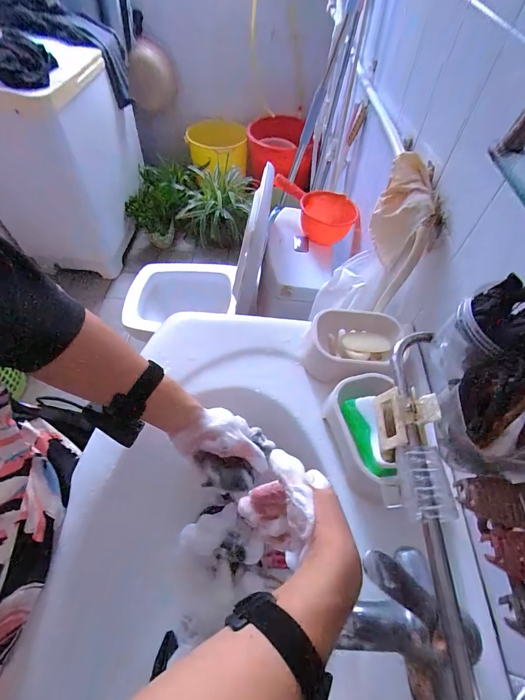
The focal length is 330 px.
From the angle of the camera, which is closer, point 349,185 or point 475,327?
point 475,327

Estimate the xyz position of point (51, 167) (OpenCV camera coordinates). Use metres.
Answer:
(-0.804, -0.693, 1.247)

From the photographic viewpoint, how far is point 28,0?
1.232m

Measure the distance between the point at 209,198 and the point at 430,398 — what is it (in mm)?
1817

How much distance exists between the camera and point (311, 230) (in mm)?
1027

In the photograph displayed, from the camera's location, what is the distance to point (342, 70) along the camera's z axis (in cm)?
118.5

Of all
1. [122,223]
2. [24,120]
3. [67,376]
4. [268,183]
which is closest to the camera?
[67,376]

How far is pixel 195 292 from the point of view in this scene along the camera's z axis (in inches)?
51.82

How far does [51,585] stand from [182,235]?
1.758 metres

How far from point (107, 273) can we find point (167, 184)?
0.587 m

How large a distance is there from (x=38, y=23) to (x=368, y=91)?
4.301 feet

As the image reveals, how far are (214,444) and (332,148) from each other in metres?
1.522

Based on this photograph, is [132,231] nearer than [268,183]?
No

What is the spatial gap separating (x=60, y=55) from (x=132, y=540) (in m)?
1.742

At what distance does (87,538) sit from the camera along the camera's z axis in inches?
19.49

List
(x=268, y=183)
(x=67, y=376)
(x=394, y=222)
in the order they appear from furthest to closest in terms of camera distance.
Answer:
(x=268, y=183) > (x=394, y=222) > (x=67, y=376)

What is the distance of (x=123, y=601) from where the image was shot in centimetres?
45.1

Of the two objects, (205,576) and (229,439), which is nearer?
(229,439)

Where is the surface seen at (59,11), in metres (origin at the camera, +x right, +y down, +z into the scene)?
(-0.805, -1.345, 1.301)

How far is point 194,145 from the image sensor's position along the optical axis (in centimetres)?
191.2

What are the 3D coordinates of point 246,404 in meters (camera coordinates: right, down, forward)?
(-0.025, 0.088, 0.527)

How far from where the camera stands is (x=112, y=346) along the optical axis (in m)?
0.343

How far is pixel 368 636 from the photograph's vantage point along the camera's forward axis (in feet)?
0.996
